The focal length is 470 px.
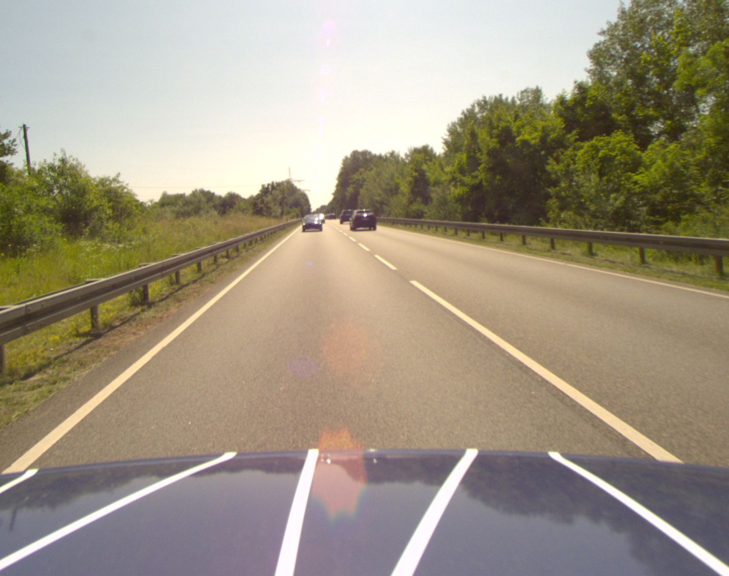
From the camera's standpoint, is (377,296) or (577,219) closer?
(377,296)

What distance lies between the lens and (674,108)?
22988 millimetres

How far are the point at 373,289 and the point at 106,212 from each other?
10.2 meters

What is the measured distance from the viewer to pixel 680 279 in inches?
387

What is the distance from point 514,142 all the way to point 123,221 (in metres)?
19.7

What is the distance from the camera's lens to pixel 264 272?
12929 millimetres

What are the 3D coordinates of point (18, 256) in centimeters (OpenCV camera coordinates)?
(-885, -75, 1108)

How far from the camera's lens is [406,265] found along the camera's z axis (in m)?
13.6

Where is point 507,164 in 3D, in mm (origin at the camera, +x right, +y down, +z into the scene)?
(7666, -6883, 26052)

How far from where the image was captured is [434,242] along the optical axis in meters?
21.5

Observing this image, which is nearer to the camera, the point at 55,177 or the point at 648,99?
the point at 55,177

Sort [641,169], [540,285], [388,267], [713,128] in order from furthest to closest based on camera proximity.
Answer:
[641,169]
[713,128]
[388,267]
[540,285]

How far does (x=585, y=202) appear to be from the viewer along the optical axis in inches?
772

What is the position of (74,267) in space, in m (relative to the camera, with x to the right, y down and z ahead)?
(-6.67, -0.46, 10.11)

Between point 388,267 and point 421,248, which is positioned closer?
point 388,267

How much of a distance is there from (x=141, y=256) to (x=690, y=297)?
1239cm

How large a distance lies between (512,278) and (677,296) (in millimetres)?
3041

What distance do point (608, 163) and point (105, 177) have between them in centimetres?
1930

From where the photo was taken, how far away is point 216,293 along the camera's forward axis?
976 centimetres

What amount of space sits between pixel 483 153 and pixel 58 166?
2450 cm

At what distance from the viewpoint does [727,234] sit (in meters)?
12.3

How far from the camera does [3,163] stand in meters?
19.4

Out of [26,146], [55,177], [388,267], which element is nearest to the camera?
[388,267]
